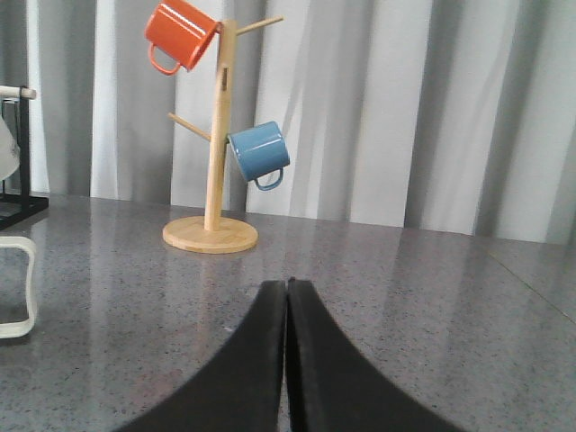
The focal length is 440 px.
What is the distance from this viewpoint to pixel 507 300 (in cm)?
53.1

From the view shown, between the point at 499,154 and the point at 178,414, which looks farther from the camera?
the point at 499,154

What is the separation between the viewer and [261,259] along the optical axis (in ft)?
1.862

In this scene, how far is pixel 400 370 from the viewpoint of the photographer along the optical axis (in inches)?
14.33

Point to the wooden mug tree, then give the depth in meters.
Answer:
(213,135), 0.608 meters

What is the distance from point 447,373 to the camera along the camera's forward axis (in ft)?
1.209

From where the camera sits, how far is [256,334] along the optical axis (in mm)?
85

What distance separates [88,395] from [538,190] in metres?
0.743

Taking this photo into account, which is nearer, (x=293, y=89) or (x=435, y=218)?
(x=293, y=89)

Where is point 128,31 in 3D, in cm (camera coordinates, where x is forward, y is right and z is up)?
(71.1, -25.0, 27.8)

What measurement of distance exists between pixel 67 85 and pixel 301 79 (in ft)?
1.293

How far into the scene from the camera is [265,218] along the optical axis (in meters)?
0.753

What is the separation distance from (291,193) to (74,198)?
14.18 inches

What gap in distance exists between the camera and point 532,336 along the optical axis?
0.449 m

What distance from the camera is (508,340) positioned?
43.3 cm

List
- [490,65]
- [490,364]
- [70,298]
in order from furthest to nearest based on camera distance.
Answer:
[490,65] > [70,298] > [490,364]

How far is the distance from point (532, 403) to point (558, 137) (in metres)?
0.535

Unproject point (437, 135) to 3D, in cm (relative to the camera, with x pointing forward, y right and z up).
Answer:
(74.2, 25.5, 11.7)
